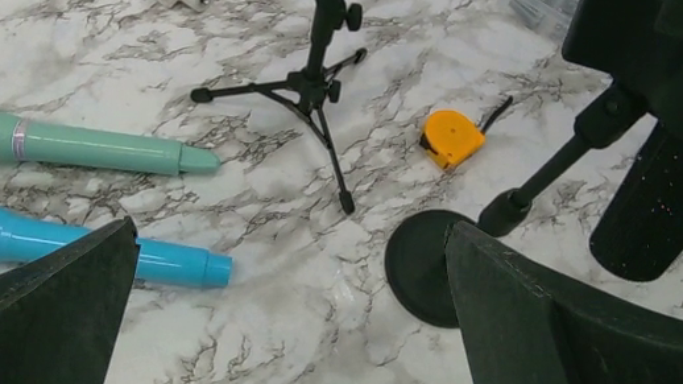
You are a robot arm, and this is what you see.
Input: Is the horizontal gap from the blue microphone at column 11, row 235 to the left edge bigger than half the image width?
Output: no
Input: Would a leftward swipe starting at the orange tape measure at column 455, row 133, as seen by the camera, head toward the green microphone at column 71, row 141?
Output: yes
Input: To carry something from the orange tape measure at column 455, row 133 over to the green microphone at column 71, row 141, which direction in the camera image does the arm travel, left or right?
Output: left
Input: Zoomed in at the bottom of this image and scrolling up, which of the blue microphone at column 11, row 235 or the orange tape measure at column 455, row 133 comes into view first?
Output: the blue microphone
